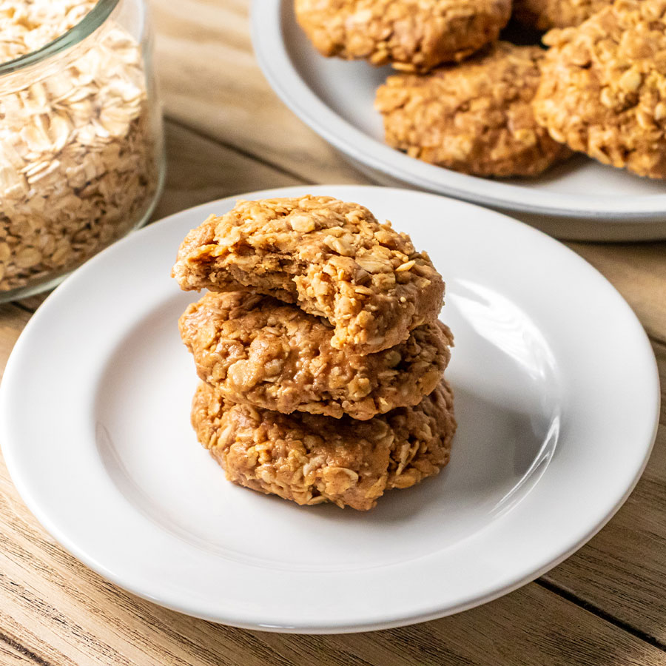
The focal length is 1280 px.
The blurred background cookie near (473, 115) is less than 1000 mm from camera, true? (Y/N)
Y.
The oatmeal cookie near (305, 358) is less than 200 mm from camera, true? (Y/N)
N.
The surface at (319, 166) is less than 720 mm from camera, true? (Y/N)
Y.
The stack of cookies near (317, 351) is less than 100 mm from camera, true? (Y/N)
N.
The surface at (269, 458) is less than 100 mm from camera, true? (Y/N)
N.
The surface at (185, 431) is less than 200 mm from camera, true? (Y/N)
N.
